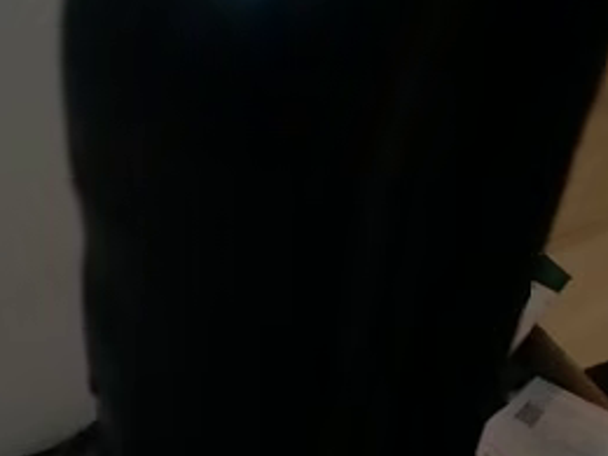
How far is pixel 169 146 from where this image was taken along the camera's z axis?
63mm

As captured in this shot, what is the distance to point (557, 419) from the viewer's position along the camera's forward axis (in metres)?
0.713

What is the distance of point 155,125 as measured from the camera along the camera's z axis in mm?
63

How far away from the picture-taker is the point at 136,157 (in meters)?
0.065

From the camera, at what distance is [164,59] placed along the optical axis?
62 millimetres
